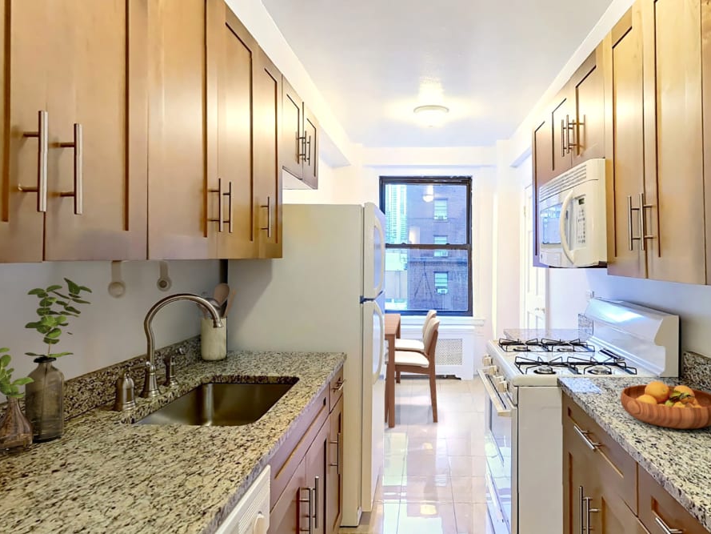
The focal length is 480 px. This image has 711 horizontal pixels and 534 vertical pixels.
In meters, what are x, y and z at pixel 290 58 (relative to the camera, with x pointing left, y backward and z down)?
(0.36, -2.85, -1.21)

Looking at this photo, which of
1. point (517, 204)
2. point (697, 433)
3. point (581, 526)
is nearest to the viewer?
point (697, 433)

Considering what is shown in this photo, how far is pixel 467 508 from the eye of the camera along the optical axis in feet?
8.48

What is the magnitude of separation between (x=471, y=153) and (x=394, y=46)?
2699 millimetres

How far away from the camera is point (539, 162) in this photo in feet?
8.94

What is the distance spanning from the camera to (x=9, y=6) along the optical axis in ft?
2.79

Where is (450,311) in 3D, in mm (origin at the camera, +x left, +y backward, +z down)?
(-1147, -5537, 530)

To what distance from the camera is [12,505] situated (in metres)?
0.98

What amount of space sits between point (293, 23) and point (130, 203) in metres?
1.74

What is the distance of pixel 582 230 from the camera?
74.6 inches

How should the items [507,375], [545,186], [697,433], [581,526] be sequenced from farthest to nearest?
[545,186] → [507,375] → [581,526] → [697,433]

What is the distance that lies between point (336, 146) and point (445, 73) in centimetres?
140

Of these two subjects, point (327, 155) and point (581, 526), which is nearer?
point (581, 526)

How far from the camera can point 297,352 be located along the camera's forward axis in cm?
251

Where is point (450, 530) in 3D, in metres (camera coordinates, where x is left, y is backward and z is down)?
(-0.50, -2.40, 1.35)

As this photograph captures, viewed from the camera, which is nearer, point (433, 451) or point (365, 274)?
point (365, 274)

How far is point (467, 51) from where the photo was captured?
2.73 m

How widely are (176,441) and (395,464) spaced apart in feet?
7.21

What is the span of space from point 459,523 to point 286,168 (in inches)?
79.7

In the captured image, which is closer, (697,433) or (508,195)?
(697,433)

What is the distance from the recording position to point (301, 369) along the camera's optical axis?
2.17 m

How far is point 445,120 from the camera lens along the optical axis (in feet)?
13.7

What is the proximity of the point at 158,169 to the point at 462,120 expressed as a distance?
11.1 ft
